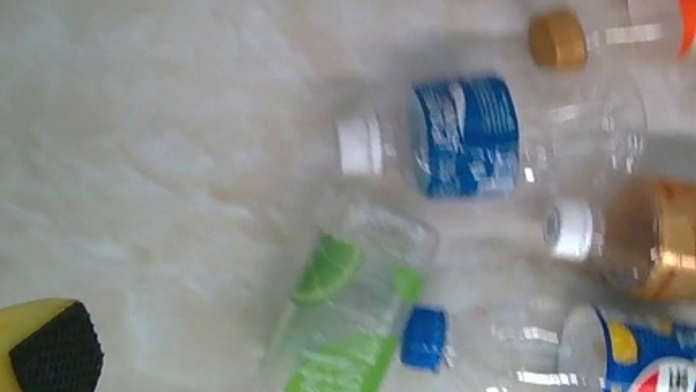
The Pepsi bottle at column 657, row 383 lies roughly 267 millimeters from the fingertips.
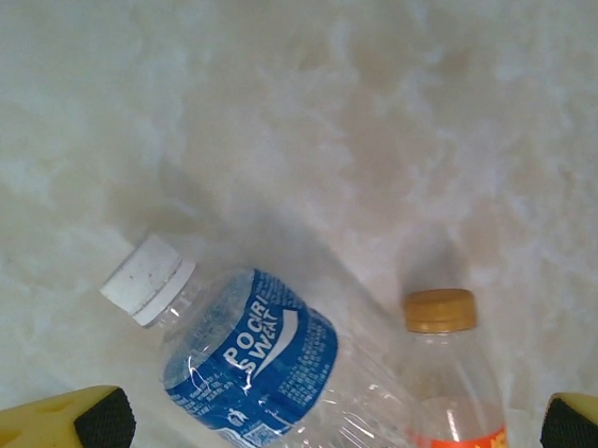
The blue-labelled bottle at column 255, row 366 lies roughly 66 millimeters from the fingertips.
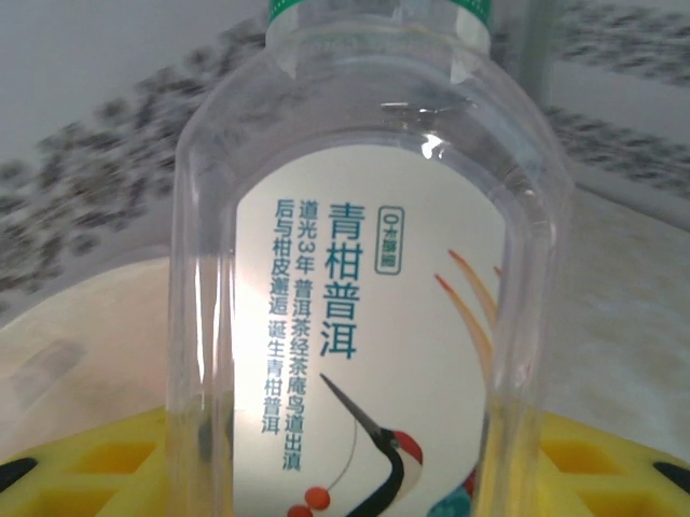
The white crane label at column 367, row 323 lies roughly 42 millimeters from the fingertips.
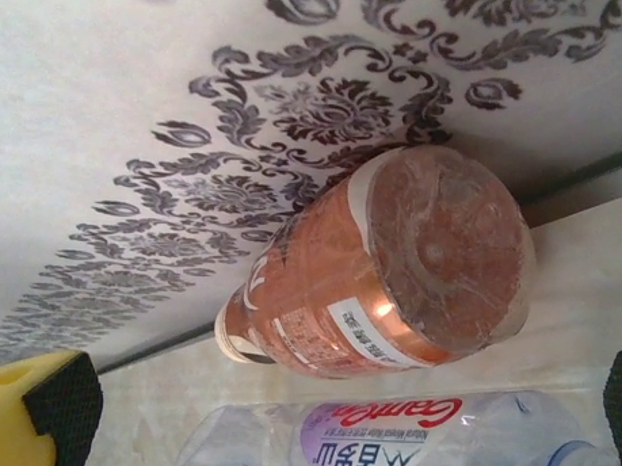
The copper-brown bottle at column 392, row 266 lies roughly 31 millimeters from the fingertips.
